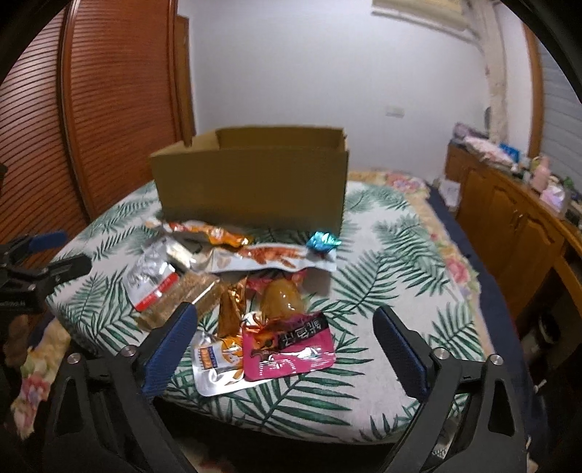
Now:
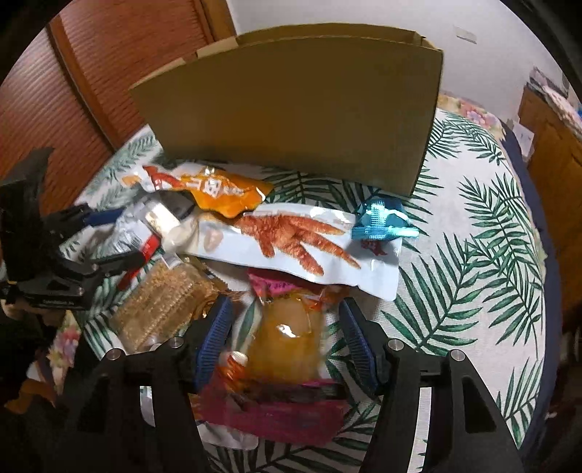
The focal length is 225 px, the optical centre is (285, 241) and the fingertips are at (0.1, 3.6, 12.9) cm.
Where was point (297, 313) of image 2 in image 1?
[288, 284]
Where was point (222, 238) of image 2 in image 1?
[230, 260]
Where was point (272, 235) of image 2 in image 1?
[262, 255]
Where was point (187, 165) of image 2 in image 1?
[193, 221]
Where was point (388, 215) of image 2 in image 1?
[326, 236]
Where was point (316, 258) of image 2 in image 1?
[290, 261]
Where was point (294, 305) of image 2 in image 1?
[285, 281]
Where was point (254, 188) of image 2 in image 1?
[242, 237]
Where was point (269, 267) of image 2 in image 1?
[265, 268]
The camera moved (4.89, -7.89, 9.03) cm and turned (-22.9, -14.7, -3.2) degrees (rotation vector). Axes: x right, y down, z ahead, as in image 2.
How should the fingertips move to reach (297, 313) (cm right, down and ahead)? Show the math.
In image 1: (288, 284)
Lens distortion: small
Corrected for the turn = (288, 284) rotated by (22.9, 14.7, 3.2) degrees = (348, 194)
Shift in y = 194 - 313 = -119 px
Pixels from centre = 194 - 241 = -47 px
Depth = (focal length * move down - pixels from centre * move ahead) / shift = (225 * (-7.89) - (-47) * 9.03) / (-119) = (-1775.25 - (-424.41)) / (-119) = -1350.84 / (-119) = 11.4 cm
Right of the camera: about 0.6 cm
Down from the camera: about 3.8 cm
Offset = (right, down, depth) - fingertips = (0.6, 3.8, 11.4) - (0.1, 3.6, 12.9) = (0.5, 0.2, -1.5) cm
Is that point where the fingertips would close? yes
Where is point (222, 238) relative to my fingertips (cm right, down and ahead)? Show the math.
In image 1: (230, 260)
Lens distortion: small
Corrected for the turn = (230, 260) rotated by (22.9, 14.7, 3.2) degrees = (290, 166)
Shift in y = 166 - 238 = -72 px
Pixels from centre = 166 - 241 = -75 px
Depth = (focal length * move down - pixels from centre * move ahead) / shift = (225 * (-7.89) - (-75) * 9.03) / (-72) = (-1775.25 - (-677.25)) / (-72) = -1098 / (-72) = 15.2 cm
Right of the camera = (x - centre x) * depth / focal length = (222 - 285) * 15.2 / 225 = -4.3 cm
Down from the camera = (y - centre y) * depth / focal length = (238 - 241) * 15.2 / 225 = -0.2 cm
Offset = (right, down, depth) - fingertips = (-4.3, -0.2, 15.2) - (0.1, 3.6, 12.9) = (-4.4, -3.8, 2.3) cm
Is that point where the fingertips would close? no
